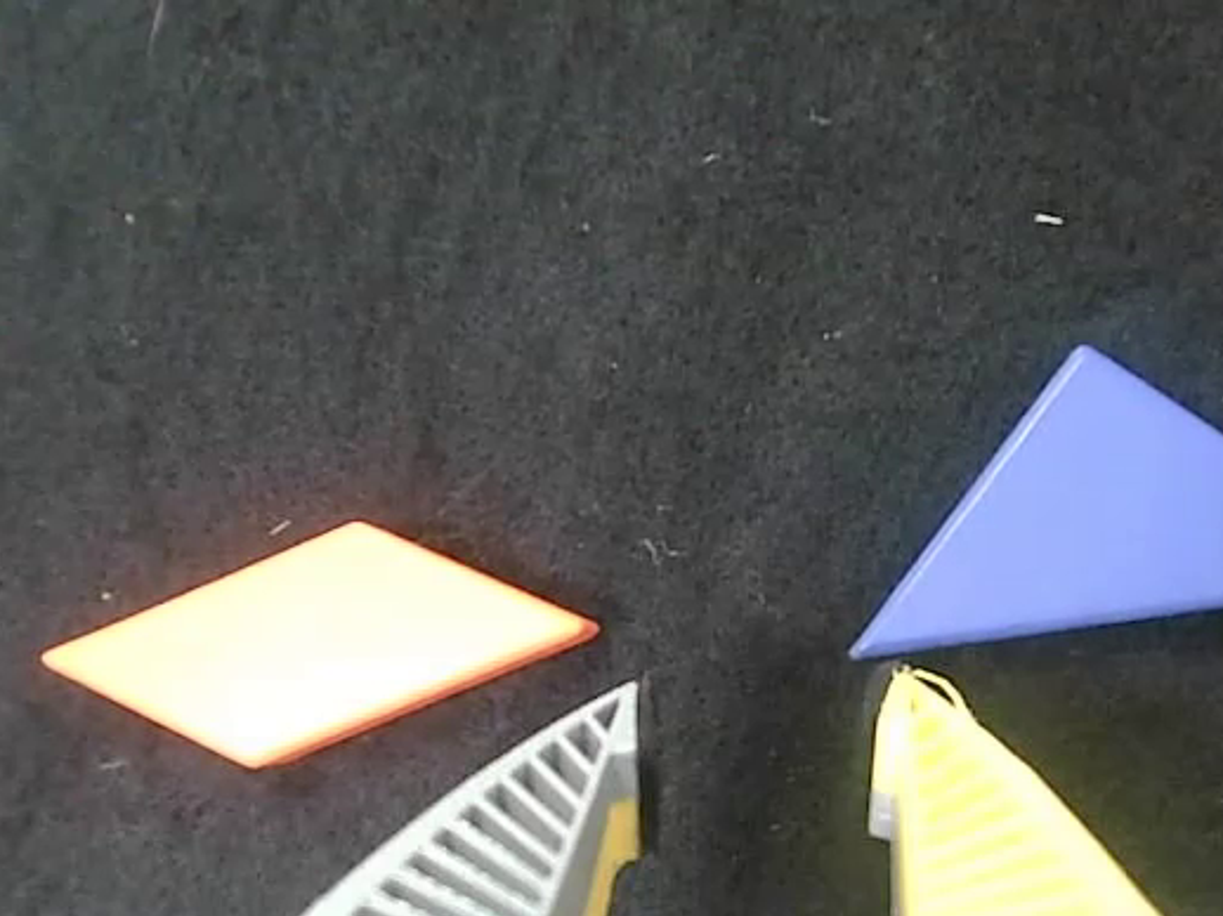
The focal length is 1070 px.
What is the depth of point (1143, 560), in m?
0.129
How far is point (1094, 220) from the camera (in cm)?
14.3
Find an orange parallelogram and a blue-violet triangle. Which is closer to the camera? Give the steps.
Orange parallelogram: at (317, 640), depth ≈ 15.1 cm
Blue-violet triangle: at (1132, 522), depth ≈ 12.9 cm
Compare the depths: 12.9 < 15.1
Closer to the camera: blue-violet triangle
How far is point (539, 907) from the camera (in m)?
0.095
